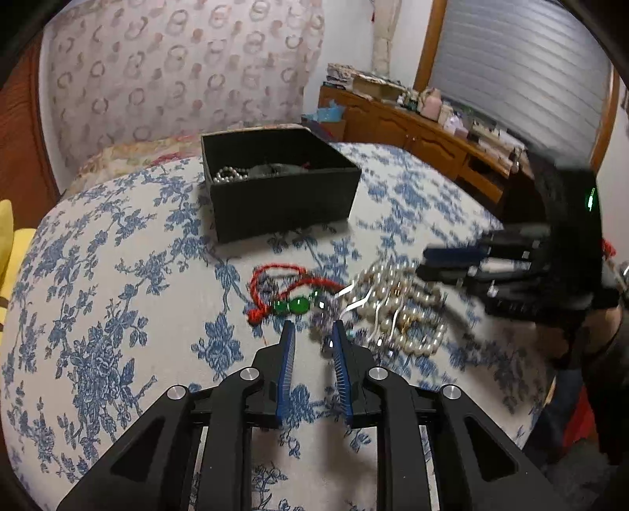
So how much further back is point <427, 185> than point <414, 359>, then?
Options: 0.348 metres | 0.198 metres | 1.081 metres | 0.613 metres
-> 0.198 metres
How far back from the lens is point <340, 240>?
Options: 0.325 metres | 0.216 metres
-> 0.216 metres
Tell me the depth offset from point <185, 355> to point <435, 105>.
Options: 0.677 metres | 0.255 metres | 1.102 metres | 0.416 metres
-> 1.102 metres
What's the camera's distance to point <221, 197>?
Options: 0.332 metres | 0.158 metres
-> 0.158 metres
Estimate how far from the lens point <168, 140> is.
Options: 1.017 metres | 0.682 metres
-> 1.017 metres
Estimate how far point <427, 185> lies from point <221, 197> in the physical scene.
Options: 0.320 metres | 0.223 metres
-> 0.320 metres
